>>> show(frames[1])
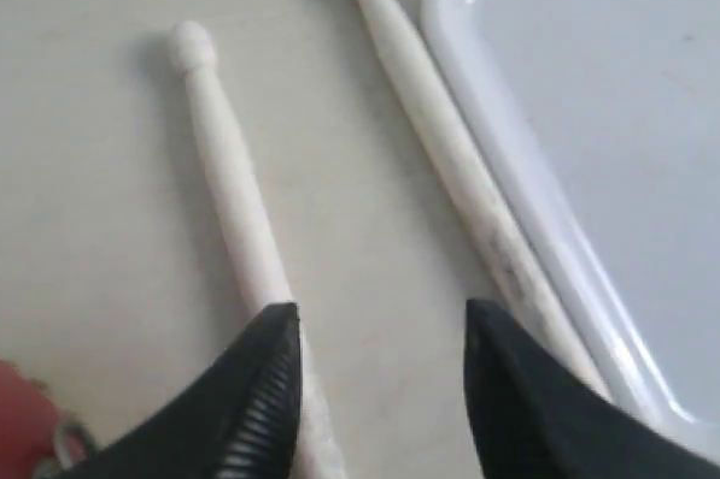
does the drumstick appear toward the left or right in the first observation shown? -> right
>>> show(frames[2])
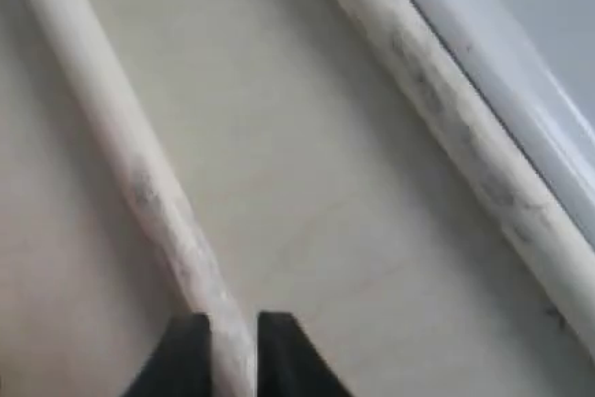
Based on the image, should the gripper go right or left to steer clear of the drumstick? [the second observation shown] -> right
